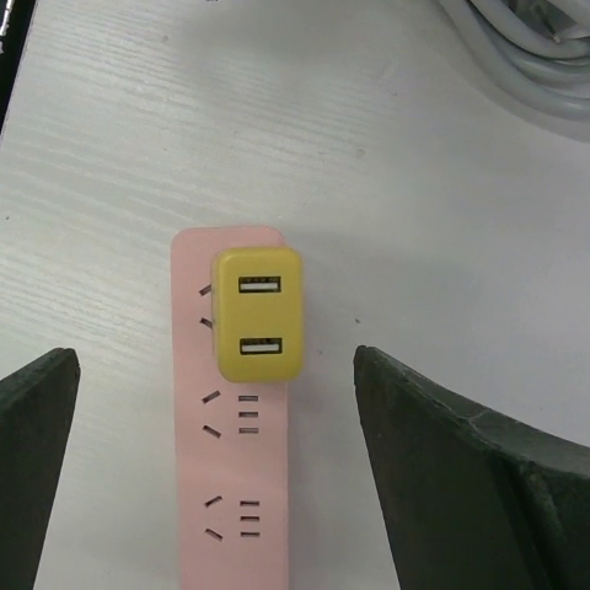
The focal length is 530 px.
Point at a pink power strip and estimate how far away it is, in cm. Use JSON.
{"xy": [230, 414], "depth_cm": 20.4}
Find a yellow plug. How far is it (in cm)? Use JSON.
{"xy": [255, 285], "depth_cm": 15.5}
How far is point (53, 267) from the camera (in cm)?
23.4
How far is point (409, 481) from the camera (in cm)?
10.4
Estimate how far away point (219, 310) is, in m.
0.15
